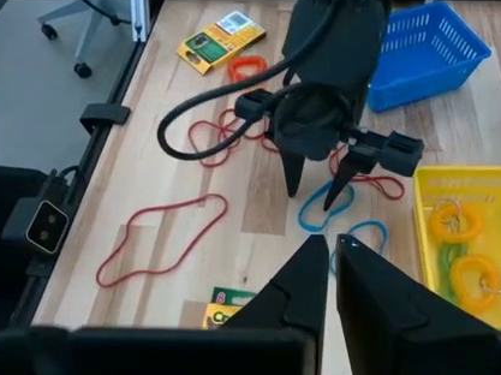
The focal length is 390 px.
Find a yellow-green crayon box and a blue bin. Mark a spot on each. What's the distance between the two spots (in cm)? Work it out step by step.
Yellow-green crayon box: pixel (227, 36), depth ≈ 56.0 cm
Blue bin: pixel (433, 49), depth ≈ 53.1 cm
Gap in the image plane ≈ 28.8 cm
Depth gap = 56.0 - 53.1 = 2.9 cm
Straight-line distance = sqrt(gap in the image plane^2 + depth gap^2) = sqrt(28.8^2 + 2.9^2) = 28.9 cm
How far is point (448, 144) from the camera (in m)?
0.454
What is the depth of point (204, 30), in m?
0.569
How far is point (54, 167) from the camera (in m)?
1.490
